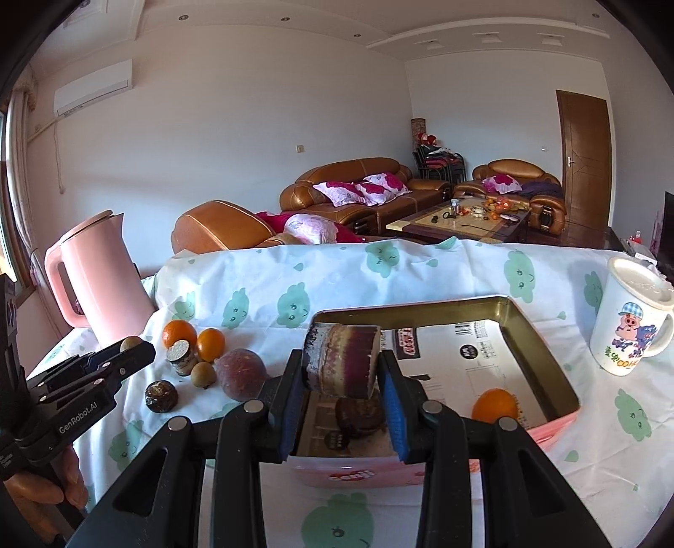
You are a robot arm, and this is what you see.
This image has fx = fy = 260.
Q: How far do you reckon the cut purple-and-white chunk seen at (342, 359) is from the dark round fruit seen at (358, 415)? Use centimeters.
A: 8.5 cm.
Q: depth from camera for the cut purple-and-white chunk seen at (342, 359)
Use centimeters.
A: 10.3 cm.
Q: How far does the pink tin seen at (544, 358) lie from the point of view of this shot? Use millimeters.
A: 155 mm.
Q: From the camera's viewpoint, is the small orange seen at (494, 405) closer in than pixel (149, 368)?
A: Yes.
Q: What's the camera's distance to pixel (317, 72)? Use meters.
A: 2.371 m.
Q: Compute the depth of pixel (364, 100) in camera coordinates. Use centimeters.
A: 298.2 cm.
